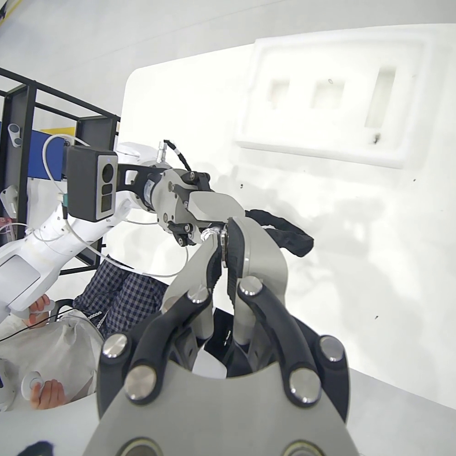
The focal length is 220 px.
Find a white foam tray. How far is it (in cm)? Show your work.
Position in the image: (333, 136)
Endpoints: (250, 77), (420, 100)
Size in pixels = √((420 − 250)² + (100 − 77)²) = 172 px
Physical size ≈ 29.5 cm
Depth = focal length × physical size ÷ size in pixels = 220 × 29.5 ÷ 172 = 37.7 cm
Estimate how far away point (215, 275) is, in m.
0.115
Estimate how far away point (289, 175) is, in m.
0.432
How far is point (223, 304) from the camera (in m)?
0.516
